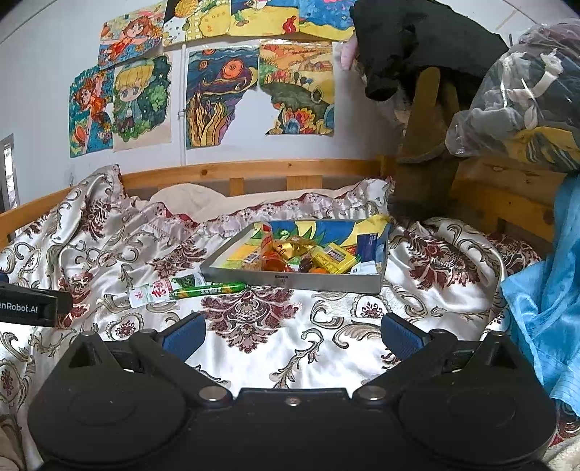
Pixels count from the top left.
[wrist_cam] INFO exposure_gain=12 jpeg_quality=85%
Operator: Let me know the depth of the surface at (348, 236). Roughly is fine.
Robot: 0.63 m.
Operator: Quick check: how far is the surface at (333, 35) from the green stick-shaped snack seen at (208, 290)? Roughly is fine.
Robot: 0.94 m.
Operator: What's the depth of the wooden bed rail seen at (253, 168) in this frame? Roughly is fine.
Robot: 0.86 m.
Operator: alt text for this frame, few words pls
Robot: Tray of colourful packets on a bed
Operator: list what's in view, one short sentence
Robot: A grey tray of colourful packets, a long green item, patterned bedding, a wooden frame, wall drawings, bags and black gripper parts.
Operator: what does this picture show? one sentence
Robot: A black gripper faces a patterned bed holding a tray of bright packets, with colourful drawings on the white wall behind.
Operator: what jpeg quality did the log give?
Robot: 85%
